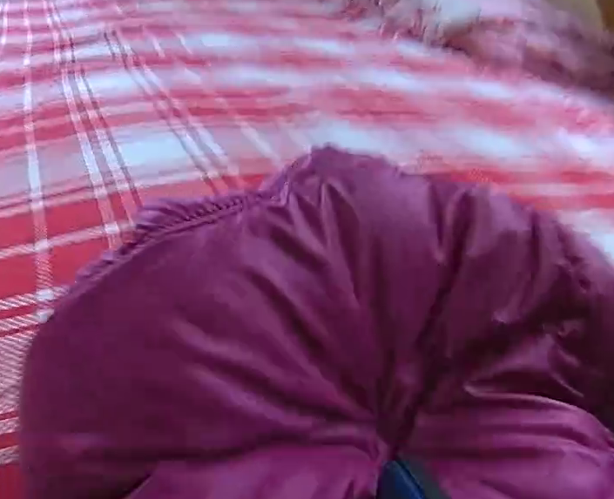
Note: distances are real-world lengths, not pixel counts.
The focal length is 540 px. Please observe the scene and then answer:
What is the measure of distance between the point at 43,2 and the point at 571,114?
98.2 centimetres

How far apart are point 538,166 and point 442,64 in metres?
0.328

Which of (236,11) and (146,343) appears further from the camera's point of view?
(236,11)

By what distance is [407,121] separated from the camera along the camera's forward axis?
499mm

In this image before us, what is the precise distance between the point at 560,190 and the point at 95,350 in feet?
1.445

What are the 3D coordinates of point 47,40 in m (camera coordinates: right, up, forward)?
(-0.329, 0.293, 0.624)

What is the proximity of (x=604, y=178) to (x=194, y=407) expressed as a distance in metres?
0.535

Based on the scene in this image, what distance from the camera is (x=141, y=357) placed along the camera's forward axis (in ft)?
0.341

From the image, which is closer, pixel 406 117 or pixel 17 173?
pixel 17 173

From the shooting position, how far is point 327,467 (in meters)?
0.103

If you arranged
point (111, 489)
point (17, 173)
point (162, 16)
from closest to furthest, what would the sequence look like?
point (111, 489) → point (17, 173) → point (162, 16)

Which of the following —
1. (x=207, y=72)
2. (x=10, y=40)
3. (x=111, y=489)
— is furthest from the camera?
(x=10, y=40)

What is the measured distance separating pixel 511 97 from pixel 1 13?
0.883m

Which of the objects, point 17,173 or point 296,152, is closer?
point 17,173

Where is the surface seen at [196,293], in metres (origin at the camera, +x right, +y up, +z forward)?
(-0.023, -0.009, 0.111)

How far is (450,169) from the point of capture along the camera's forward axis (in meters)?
0.422

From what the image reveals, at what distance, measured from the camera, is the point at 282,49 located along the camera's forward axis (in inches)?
26.15

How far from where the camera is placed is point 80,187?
0.307 m

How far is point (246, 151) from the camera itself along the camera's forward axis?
37.5cm

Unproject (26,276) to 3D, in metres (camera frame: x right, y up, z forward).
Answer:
(-0.134, -0.011, 0.233)

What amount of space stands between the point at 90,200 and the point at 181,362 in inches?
8.75

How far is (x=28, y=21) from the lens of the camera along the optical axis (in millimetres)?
752

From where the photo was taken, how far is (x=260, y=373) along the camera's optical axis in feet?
0.349
